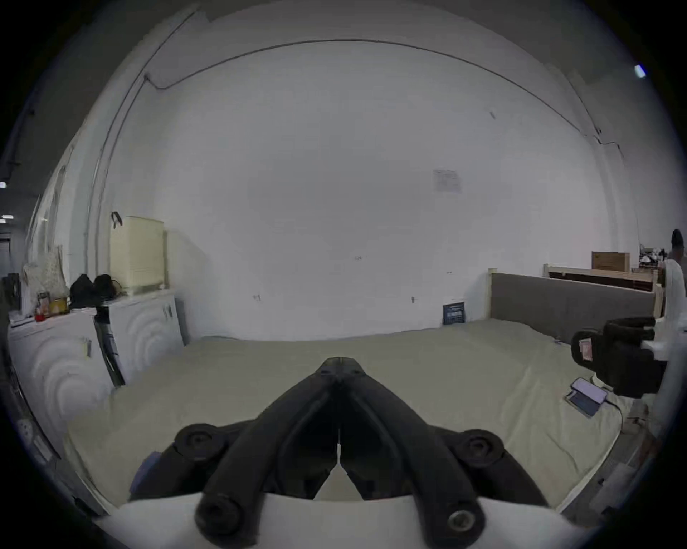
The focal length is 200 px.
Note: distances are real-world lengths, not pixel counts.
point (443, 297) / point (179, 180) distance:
2117 millimetres.
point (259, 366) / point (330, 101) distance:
1739 millimetres.
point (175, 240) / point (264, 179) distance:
801 millimetres.
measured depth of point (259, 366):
794 millimetres.
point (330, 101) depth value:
1126 millimetres.
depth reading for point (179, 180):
1110 millimetres.
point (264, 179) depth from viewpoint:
1147 millimetres.
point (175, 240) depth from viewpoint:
1136 millimetres.
